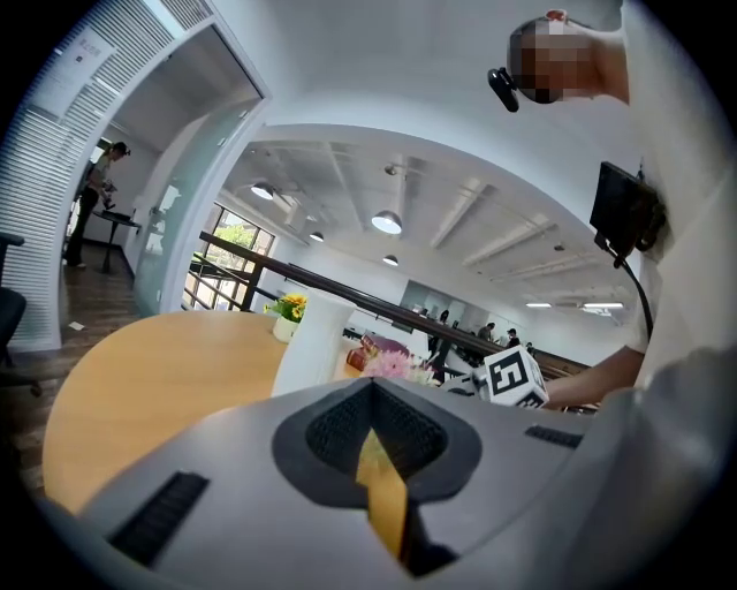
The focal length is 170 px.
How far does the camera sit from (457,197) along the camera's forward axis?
3.21 metres

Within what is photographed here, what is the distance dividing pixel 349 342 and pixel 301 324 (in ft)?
1.96

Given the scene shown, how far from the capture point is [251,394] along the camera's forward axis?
25.9 cm

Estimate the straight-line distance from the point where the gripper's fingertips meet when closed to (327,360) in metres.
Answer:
0.14

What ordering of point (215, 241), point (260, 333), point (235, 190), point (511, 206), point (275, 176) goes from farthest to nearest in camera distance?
point (275, 176) → point (235, 190) → point (511, 206) → point (215, 241) → point (260, 333)

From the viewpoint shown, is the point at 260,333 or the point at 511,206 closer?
the point at 260,333

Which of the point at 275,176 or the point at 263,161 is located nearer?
the point at 263,161

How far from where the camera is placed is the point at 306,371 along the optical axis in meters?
0.22

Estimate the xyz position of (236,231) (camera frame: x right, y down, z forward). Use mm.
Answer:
(-3843, -1889, 4234)

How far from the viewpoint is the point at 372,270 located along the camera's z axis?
5.94 metres

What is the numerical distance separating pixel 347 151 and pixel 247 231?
3.87 metres

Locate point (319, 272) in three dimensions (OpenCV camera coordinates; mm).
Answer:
(-1745, -827, 6154)

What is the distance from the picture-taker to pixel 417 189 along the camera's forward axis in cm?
345.8

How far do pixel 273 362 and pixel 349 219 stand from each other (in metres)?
6.06

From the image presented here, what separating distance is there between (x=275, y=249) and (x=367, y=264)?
10.898 feet

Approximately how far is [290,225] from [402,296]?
4.08m

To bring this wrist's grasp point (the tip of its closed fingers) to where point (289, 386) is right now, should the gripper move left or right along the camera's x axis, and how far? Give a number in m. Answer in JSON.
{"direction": "left", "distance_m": 0.119}

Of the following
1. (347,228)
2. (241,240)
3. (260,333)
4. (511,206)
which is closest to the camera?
(260,333)

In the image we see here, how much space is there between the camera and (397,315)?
919 millimetres

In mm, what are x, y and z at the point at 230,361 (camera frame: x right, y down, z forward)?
(-301, 146, 312)

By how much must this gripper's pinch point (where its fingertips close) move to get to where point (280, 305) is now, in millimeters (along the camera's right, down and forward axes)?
(-304, -17, 443)

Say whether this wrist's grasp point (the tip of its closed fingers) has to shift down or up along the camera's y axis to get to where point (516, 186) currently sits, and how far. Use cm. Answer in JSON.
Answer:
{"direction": "up", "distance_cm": 83.6}

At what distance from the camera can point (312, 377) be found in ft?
0.73

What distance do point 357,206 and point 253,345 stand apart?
528.0 cm

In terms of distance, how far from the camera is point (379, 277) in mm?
5918

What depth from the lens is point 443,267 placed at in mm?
5671

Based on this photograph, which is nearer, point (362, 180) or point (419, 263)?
point (362, 180)
